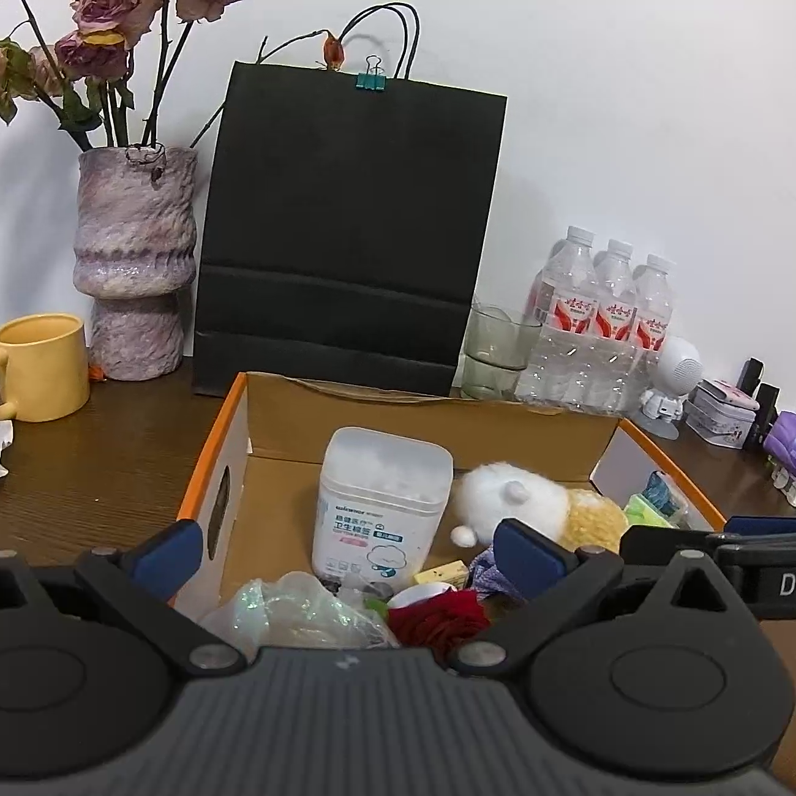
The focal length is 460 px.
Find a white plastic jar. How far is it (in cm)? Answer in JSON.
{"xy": [382, 496], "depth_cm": 22.1}
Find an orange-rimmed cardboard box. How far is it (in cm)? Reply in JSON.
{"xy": [223, 429], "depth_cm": 25.5}
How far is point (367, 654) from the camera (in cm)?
6.0
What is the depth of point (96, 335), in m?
0.430
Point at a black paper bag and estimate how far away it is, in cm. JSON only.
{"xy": [352, 245], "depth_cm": 39.1}
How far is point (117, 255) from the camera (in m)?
0.370
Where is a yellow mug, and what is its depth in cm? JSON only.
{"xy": [40, 368], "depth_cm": 33.0}
